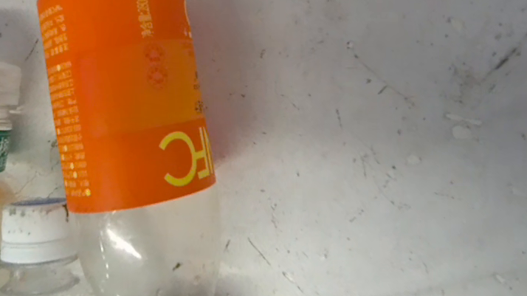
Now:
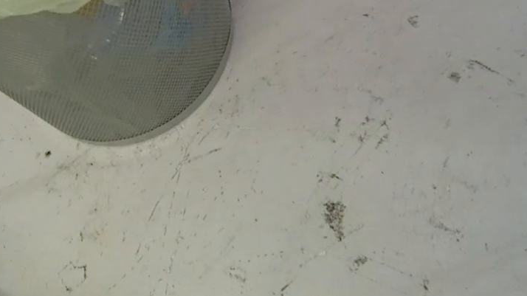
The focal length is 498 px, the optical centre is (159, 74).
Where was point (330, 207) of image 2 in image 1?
out of view
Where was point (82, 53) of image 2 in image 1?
out of view
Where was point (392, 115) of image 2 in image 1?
out of view
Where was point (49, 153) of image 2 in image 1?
out of view
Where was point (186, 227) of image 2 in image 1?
out of view
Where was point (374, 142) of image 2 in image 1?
out of view
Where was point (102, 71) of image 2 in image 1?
out of view
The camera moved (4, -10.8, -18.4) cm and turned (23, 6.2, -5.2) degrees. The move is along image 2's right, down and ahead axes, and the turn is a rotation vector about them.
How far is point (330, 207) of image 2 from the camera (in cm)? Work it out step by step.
In image 1: out of view, so can't triangulate
Depth ~ 37.9 cm
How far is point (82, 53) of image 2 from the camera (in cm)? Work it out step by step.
In image 1: out of view, so can't triangulate
Depth ~ 30.5 cm
